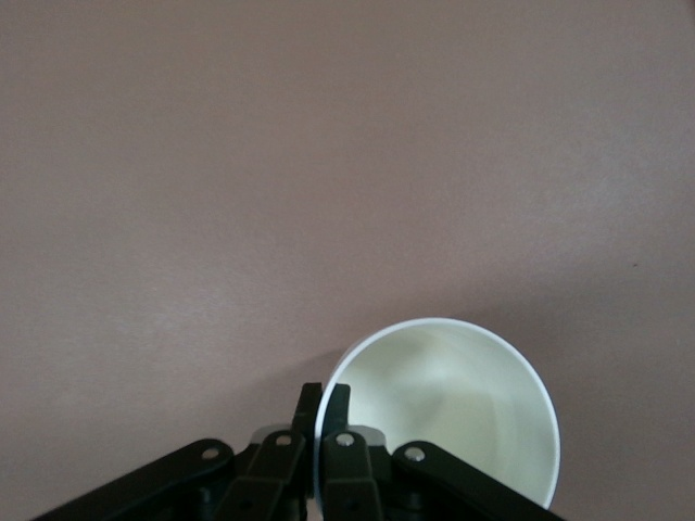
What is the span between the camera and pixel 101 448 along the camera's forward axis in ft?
0.78

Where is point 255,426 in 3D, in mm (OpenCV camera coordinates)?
(-54, 91, 238)

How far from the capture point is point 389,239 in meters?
0.25

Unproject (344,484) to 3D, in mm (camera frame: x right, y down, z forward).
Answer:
(-1, 50, 95)

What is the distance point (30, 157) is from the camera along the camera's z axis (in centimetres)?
25.7

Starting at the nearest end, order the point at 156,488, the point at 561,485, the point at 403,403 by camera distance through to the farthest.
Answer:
the point at 156,488, the point at 403,403, the point at 561,485

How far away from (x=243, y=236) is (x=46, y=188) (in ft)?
0.41

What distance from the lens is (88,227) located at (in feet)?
0.83

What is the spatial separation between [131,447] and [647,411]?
294 mm

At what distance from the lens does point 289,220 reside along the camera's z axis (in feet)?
0.82

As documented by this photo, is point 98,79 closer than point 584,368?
No

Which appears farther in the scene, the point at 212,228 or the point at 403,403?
the point at 212,228

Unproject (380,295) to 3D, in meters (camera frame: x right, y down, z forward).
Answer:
(0.017, 0.018, 0.246)

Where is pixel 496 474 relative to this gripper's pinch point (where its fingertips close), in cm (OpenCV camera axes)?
(7.0, 2.3, 0.6)

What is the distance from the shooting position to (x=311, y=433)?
0.429 ft

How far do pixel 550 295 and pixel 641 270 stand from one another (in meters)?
0.06

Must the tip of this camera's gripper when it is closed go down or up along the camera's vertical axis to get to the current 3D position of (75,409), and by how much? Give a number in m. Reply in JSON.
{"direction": "down", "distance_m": 0.021}

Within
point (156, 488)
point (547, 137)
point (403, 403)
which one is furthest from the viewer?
point (547, 137)

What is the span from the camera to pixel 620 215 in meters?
0.25

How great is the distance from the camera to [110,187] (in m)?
0.26

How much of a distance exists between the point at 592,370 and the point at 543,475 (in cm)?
11.4

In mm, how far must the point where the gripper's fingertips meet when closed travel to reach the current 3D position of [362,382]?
46

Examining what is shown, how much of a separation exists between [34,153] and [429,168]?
0.798 ft

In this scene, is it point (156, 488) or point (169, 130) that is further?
point (169, 130)

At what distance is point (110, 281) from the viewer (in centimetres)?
24.8

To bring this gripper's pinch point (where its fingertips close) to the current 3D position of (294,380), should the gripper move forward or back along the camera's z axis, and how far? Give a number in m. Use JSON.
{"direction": "forward", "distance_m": 0.076}

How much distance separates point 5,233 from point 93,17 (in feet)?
0.48
